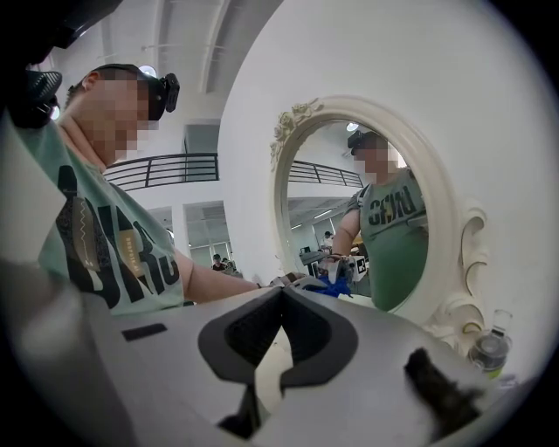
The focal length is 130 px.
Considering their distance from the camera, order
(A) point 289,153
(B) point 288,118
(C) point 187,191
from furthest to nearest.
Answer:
1. (C) point 187,191
2. (A) point 289,153
3. (B) point 288,118

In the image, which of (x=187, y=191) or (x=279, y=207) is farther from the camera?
(x=187, y=191)

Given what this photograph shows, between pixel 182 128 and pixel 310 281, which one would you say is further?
pixel 182 128

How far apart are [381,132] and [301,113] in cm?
22.3

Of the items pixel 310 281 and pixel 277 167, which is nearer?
pixel 310 281

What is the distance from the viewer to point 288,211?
1.753 feet

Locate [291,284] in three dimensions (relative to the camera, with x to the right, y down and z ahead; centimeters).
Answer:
(2.5, 15.3, 31.7)

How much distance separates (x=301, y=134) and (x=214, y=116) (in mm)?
3981

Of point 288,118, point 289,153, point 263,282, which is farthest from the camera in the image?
point 263,282

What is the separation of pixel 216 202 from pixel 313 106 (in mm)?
2380

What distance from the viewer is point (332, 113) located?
227mm

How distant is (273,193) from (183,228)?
2.042 m

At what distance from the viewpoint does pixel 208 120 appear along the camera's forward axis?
268.2 centimetres

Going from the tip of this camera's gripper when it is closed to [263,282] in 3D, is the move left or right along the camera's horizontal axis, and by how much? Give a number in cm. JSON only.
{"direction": "left", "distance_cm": 11.8}

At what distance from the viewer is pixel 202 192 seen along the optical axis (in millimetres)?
2136

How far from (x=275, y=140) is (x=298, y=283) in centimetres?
45.2

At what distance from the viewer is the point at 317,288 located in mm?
334

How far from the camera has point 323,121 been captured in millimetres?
276

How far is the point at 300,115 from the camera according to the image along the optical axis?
296 mm

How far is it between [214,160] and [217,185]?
2.537 ft

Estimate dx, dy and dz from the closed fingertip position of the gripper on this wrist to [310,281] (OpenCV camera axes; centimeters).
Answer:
(8.5, 10.1, 22.6)

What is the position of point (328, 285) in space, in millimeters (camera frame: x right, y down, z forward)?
(134, 175, 342)

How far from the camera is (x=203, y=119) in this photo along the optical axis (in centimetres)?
263.0

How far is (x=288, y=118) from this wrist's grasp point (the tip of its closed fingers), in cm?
42.2

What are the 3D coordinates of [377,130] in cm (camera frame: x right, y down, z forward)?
(16.1, -15.8, 16.3)

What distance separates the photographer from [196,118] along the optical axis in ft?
8.380

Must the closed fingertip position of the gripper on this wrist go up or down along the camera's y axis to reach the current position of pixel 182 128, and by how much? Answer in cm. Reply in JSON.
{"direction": "up", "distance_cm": 252.2}
